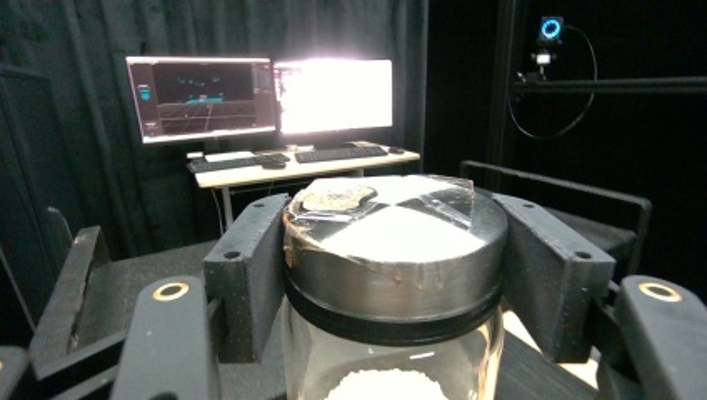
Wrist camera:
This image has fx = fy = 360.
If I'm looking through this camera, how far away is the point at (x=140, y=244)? 2.24 meters
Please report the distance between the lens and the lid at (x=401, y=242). 0.08 meters
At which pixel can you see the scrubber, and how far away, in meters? can't see any scrubber
